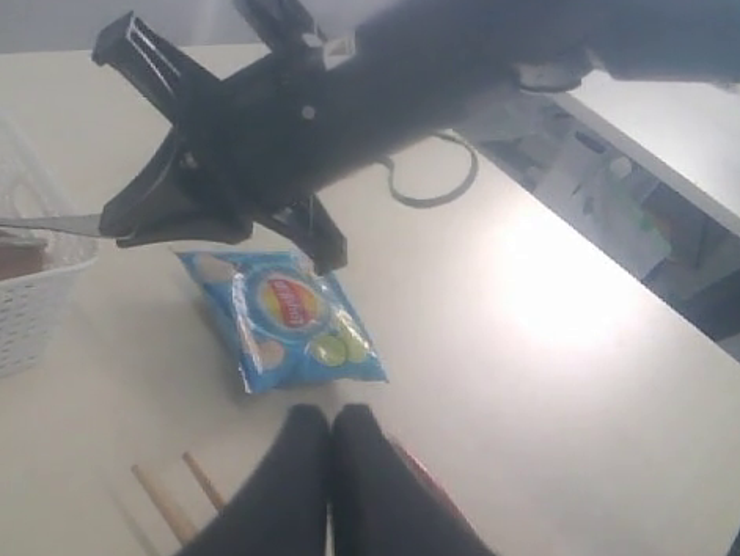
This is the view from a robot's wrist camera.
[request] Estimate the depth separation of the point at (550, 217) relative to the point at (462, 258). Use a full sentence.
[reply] With the point at (462, 258) set to zero depth, the point at (550, 217) sits at 157mm.
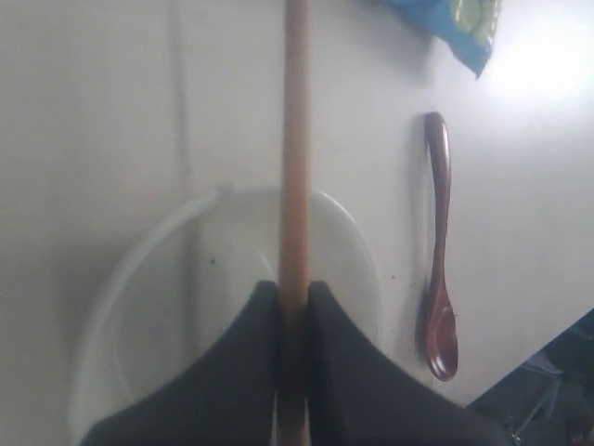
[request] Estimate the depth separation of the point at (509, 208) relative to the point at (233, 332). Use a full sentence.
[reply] With the point at (233, 332) set to zero depth, the point at (509, 208) sits at 305mm.
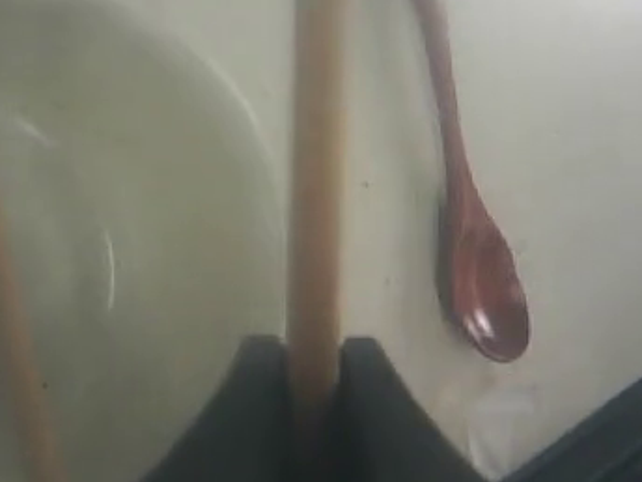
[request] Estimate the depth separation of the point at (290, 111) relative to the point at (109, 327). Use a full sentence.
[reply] With the point at (109, 327) set to zero depth, the point at (290, 111) sits at 55mm.
